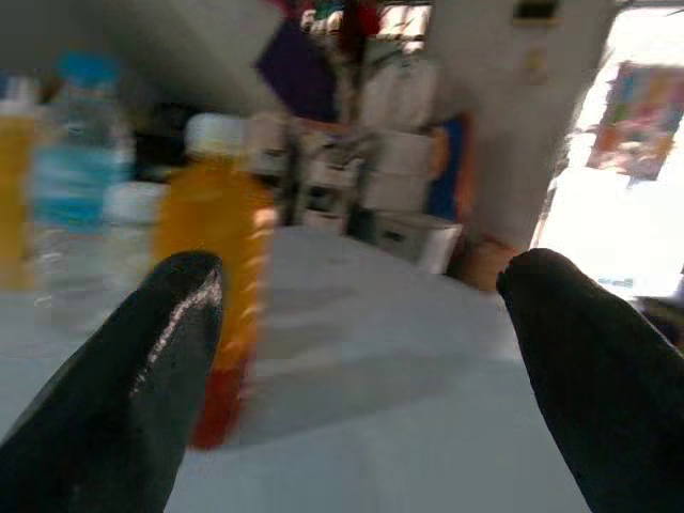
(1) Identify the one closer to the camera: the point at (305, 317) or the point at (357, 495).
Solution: the point at (357, 495)
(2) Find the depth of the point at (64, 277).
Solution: 34 cm
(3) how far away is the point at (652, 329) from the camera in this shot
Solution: 7 cm
